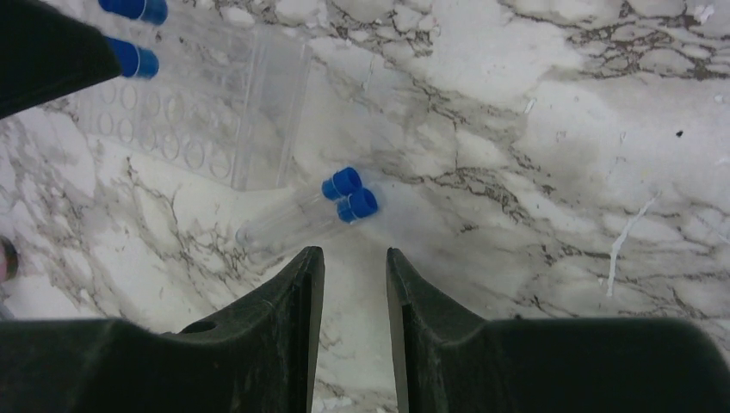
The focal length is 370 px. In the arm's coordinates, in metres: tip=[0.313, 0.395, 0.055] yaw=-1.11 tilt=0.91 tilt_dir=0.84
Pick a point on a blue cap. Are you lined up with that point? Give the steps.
Blue cap: at (358, 206)
Spot straight below the gripper: (389, 243)
Gap right in the picture ~ -0.011 m
Gap up in the picture ~ 0.018 m
Picture right, in the arm's axes = (cos(yaw), sin(yaw)) = (cos(-1.11), sin(-1.11)) = (0.445, -0.896)
Picture up, in the arm's axes = (-sin(yaw), cos(yaw)) = (0.896, 0.445)
Move = gap right * picture right + gap up * picture up = -0.011 * (0.445, -0.896) + 0.018 * (0.896, 0.445) = (0.011, 0.018) m
New position = tip + move = (0.313, 0.395) + (0.011, 0.018) = (0.324, 0.413) m
Length of the move = sqrt(0.011**2 + 0.018**2) = 0.021 m
Lined up (within 0.02 m)? 0.021 >= 0.02, so no
